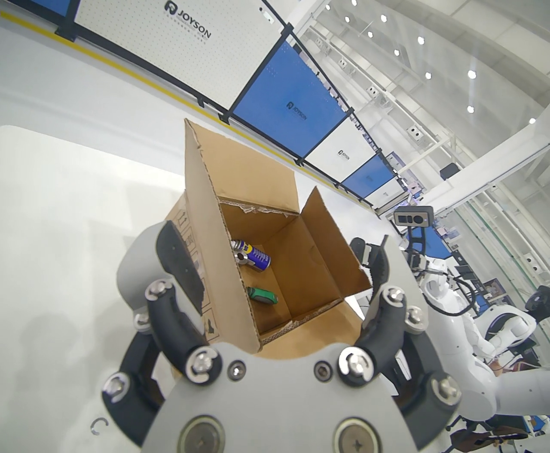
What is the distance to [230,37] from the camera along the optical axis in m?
1.750

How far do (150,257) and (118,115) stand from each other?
6.005 ft

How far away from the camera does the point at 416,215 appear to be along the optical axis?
0.393 metres

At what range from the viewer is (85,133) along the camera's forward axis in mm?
1108

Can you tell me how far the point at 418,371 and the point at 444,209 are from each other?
21.607 feet

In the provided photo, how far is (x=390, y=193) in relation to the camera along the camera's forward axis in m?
5.463

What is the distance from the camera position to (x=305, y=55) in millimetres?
2149

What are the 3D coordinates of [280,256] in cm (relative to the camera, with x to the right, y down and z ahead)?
(0.2, 8.0, 54.8)

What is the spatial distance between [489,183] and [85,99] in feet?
22.656

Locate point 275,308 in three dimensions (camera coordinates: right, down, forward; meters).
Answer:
(-0.011, 0.197, 0.491)

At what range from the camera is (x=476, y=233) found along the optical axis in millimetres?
5154

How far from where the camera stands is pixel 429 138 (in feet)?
17.727

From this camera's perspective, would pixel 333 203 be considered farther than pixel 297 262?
Yes

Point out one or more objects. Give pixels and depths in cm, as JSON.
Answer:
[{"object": "ratchet handle", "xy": [263, 296], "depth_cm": 44.6}, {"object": "can", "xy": [257, 258], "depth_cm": 49.6}]

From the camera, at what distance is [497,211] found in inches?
188.91

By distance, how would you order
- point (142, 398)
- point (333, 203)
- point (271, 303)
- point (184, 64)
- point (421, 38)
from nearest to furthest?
point (142, 398), point (271, 303), point (184, 64), point (333, 203), point (421, 38)

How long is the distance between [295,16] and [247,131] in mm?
4281

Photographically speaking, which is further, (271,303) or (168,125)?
(168,125)
